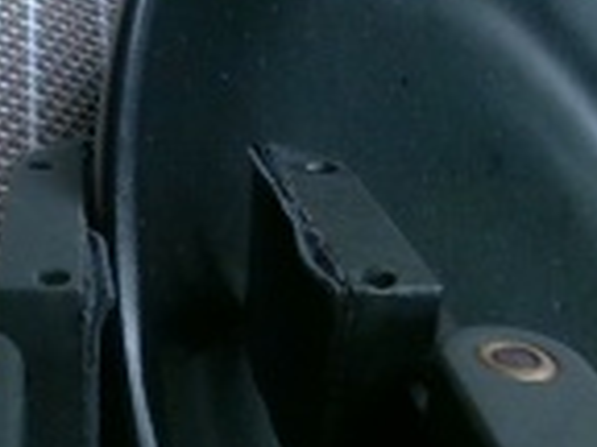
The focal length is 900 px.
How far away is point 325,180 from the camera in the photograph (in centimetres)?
9.6

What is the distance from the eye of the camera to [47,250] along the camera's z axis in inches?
3.02

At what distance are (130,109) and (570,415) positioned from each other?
4.5 cm

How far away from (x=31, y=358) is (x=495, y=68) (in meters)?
0.160

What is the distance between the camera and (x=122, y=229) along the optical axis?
3.20 inches

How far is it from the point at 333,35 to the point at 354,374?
0.107 metres

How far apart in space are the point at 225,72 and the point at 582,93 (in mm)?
119

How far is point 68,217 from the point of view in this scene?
82mm

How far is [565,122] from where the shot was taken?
22.5 centimetres

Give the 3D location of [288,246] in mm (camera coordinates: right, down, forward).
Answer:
(-1, 2, 89)

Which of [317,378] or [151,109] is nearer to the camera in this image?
[317,378]

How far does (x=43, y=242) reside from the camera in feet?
0.254

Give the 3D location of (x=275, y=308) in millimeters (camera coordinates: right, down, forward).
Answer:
(-3, 8, 93)

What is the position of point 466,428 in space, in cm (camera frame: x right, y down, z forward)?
(1.1, 1.5, 7.0)

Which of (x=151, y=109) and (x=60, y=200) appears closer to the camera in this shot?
(x=60, y=200)

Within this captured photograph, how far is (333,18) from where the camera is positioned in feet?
0.573

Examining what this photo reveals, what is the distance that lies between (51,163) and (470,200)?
0.368ft

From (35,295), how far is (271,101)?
8.5 centimetres

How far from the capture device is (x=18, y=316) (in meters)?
0.071

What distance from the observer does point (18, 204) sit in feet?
0.271
